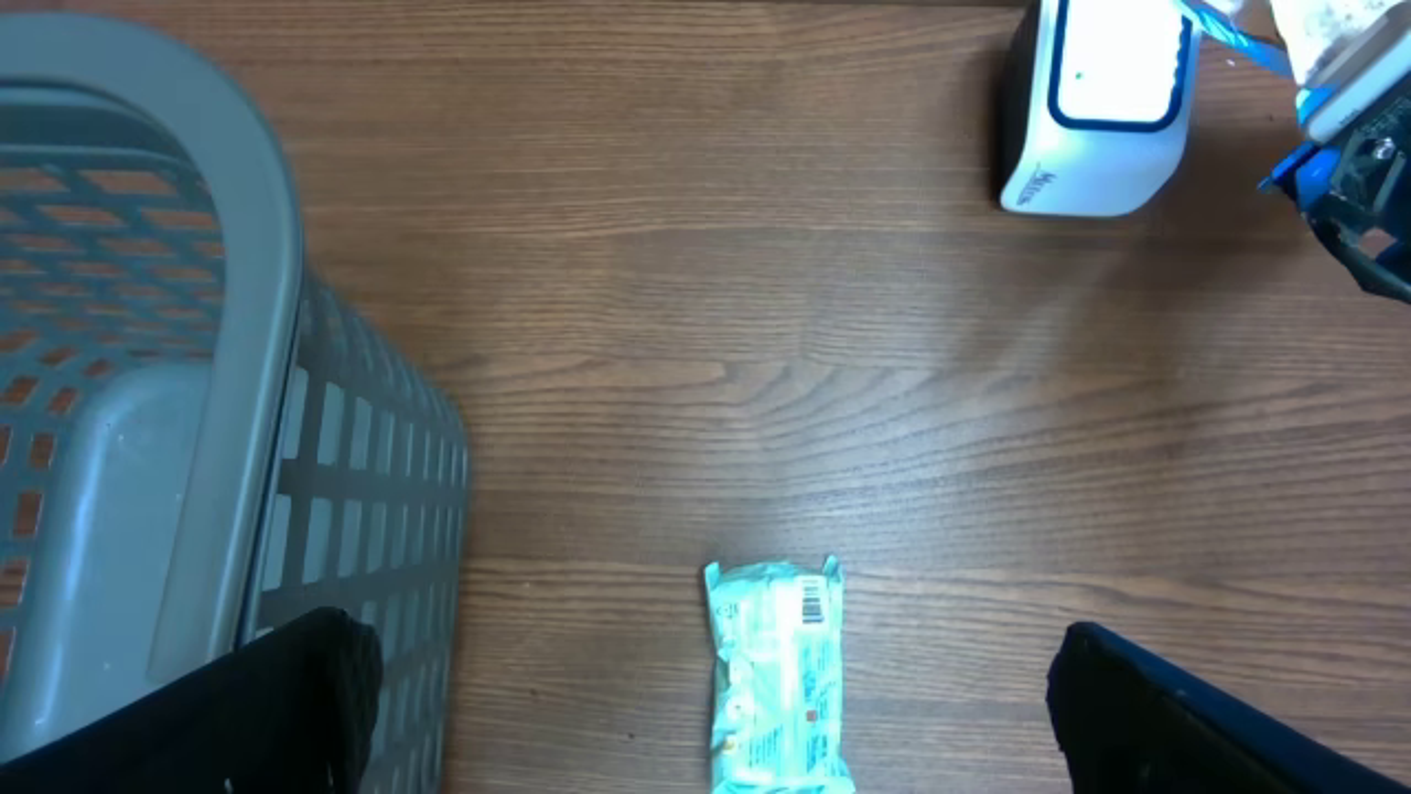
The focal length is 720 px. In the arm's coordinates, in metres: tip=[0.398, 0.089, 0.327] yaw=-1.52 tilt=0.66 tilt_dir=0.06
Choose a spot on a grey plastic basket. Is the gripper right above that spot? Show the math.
Grey plastic basket: pixel (237, 462)
Going straight down, the gripper lands at: (710, 571)
Error right in the picture ≈ -0.100 m
Error up in the picture ≈ 0.031 m
Picture right, in the arm's axes = (cos(yaw), sin(yaw)) = (cos(-1.52), sin(-1.52)) = (0.051, -0.999)
Picture up, in the arm's axes = (-sin(yaw), cos(yaw)) = (0.999, 0.051)
Move = error right × picture right + error up × picture up = -0.100 × (0.051, -0.999) + 0.031 × (0.999, 0.051) = (0.026, 0.101) m
New position = tip + move = (0.398, 0.089) + (0.026, 0.101) = (0.424, 0.190) m
Length of the move = √(0.026² + 0.101²) = 0.104 m
Lined up (within 0.02 m)? 0.104 ≥ 0.02, so no
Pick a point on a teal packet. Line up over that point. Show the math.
Teal packet: pixel (777, 598)
Going straight down, the gripper lands at: (710, 571)
Error right in the picture ≈ 0.037 m
Error up in the picture ≈ -0.014 m
Picture right, in the arm's axes = (cos(yaw), sin(yaw)) = (cos(-1.52), sin(-1.52)) = (0.051, -0.999)
Picture up, in the arm's axes = (-sin(yaw), cos(yaw)) = (0.999, 0.051)
Move = error right × picture right + error up × picture up = 0.037 × (0.051, -0.999) + (-0.014) × (0.999, 0.051) = (-0.012, -0.038) m
New position = tip + move = (0.398, 0.089) + (-0.012, -0.038) = (0.386, 0.051) m
Length of the move = √((-0.012)² + (-0.038)²) = 0.040 m
Lined up before the move (within 0.02 m)? 0.040 ≥ 0.02, so no
